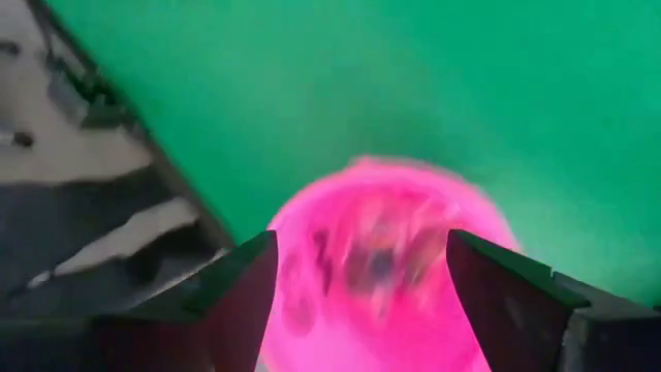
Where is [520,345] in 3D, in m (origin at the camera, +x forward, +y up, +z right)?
(0.072, -0.035, 0.040)

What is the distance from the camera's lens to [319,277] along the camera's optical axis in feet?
0.778

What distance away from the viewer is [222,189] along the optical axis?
0.321 metres

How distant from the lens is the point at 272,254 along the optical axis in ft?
0.309

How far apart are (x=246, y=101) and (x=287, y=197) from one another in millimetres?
94

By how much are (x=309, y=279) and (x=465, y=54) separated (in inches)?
7.92

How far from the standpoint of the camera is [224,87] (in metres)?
0.305

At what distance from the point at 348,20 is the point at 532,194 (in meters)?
0.198

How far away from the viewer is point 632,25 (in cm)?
22.2

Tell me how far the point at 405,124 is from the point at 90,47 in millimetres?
326

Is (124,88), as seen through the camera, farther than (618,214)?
Yes

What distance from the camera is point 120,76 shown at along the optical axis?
1.089 feet

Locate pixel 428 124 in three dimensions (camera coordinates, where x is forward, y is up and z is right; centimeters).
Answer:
(26.5, 4.9, 7.2)

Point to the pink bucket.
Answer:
(382,257)

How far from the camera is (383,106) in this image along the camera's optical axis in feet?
0.892

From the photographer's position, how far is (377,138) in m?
0.277

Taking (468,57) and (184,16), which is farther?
(184,16)

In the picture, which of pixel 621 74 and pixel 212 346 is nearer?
pixel 212 346
